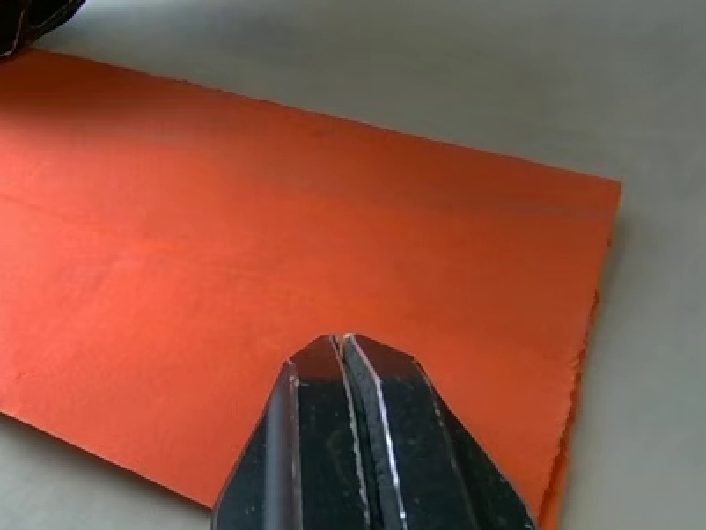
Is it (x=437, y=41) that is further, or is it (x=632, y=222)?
(x=437, y=41)

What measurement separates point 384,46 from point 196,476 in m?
0.088

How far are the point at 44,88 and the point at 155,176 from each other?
0.034m

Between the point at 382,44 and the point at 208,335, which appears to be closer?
the point at 208,335

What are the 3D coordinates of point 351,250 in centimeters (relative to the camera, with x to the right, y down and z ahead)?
(-0.1, -0.2, 11.1)

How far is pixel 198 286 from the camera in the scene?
108 mm

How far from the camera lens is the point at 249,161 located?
0.124 m

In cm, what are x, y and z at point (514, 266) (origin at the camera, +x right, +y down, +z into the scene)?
(2.4, 0.0, 10.9)

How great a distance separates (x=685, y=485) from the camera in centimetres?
8.9

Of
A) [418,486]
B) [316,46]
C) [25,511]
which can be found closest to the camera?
[418,486]

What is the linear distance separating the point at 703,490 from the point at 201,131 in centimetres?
9.6

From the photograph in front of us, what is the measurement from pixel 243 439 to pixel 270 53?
78 millimetres

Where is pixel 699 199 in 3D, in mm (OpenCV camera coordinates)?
(54, -10, 115)

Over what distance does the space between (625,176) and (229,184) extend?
6.5 cm

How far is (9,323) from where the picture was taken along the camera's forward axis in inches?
4.08

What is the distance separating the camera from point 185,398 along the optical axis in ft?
0.316

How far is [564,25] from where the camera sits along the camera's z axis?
0.461ft

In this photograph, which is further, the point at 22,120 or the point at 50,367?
the point at 22,120

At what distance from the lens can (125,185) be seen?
12.0 centimetres

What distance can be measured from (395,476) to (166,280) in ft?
0.193

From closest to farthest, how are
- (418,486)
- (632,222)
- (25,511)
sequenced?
(418,486) < (25,511) < (632,222)

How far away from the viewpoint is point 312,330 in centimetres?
10.3

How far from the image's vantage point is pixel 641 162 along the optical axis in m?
0.119
